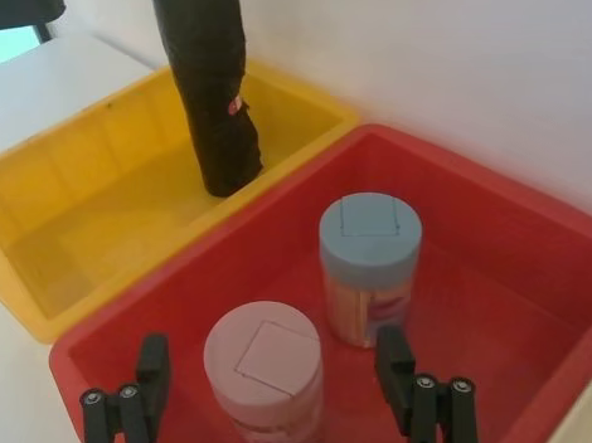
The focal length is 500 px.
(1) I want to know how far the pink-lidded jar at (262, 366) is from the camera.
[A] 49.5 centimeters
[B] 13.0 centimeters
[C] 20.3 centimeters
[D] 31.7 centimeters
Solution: [C]
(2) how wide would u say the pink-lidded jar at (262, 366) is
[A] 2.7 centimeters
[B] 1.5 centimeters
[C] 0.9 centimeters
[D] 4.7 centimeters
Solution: [D]
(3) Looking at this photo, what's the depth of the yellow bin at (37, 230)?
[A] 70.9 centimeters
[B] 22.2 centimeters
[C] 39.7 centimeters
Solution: [C]
